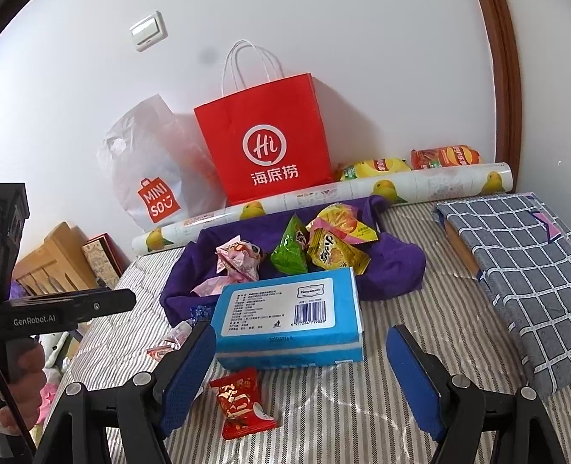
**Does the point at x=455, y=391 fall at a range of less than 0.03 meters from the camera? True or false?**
false

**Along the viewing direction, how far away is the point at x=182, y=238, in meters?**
Roughly 0.536 meters.

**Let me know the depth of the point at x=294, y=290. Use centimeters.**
26.6 centimeters, roughly.

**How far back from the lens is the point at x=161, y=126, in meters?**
The camera is 0.461 meters from the point at x=161, y=126.

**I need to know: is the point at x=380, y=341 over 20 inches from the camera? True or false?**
false

